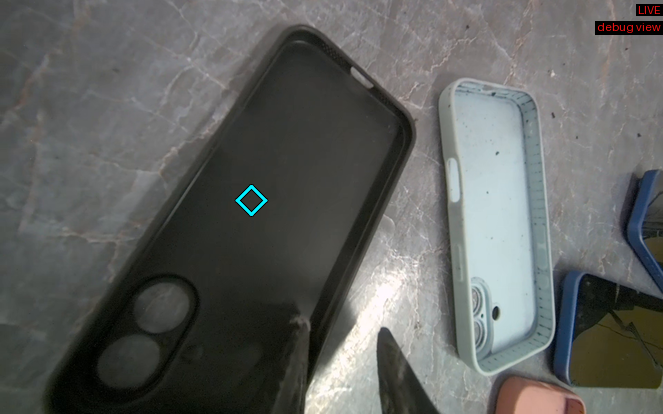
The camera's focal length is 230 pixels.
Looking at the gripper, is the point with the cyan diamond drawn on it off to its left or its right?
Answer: Left.
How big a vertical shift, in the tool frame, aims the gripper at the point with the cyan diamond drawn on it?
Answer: 1.8 in up.
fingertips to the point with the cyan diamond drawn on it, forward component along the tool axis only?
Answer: 0.9 in.
